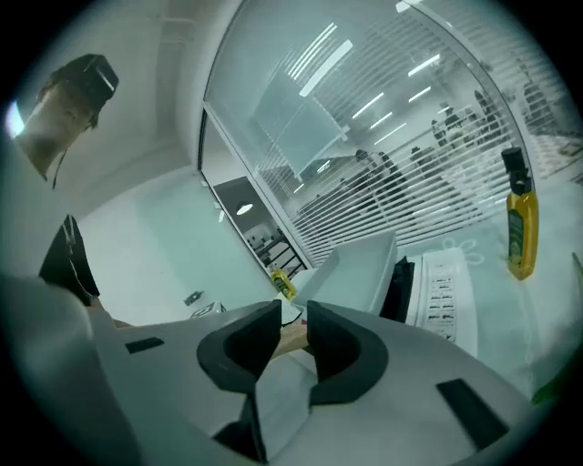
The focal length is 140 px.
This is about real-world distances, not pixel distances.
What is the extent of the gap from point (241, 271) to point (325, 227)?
122.3 centimetres

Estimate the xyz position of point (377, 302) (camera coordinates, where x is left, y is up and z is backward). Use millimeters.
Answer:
(-112, -90, -154)

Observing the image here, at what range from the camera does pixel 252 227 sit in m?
1.978

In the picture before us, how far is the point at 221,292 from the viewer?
53.01 inches

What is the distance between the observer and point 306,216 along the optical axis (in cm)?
74.5

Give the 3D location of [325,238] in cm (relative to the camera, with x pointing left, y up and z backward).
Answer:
(-17.8, -1.7, -73.1)

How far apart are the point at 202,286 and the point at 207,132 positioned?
158.4 centimetres

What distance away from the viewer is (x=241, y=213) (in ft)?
6.340

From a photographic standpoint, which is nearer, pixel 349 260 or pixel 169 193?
pixel 349 260

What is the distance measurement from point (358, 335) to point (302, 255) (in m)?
0.865

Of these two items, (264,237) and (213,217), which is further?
(264,237)

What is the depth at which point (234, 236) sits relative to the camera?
62.76 inches

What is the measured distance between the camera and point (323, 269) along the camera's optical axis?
0.301 meters

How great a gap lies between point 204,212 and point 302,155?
1.415 meters

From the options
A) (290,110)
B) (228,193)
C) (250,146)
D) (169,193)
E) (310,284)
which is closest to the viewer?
(310,284)

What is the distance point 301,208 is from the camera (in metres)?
0.737

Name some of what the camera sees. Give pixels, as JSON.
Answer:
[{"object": "pan", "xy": [373, 274]}]

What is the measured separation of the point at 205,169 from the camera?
5.102 feet
